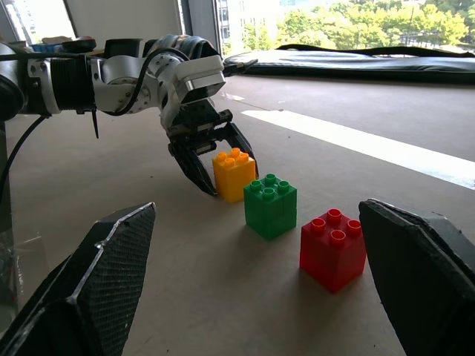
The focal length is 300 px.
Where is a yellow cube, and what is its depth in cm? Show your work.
Position in the image: (233, 167)
Edges: (214, 178), (255, 172)
Span in the image = √((255 − 214)² + (178 − 172)²) = 41 px
Actual span ≈ 4.0 cm
Depth = focal length × actual span ÷ span in the image = 300 × 4.0 ÷ 41 = 29.3 cm
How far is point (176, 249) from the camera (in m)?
0.236
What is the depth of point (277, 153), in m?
0.367
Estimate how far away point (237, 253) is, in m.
0.228
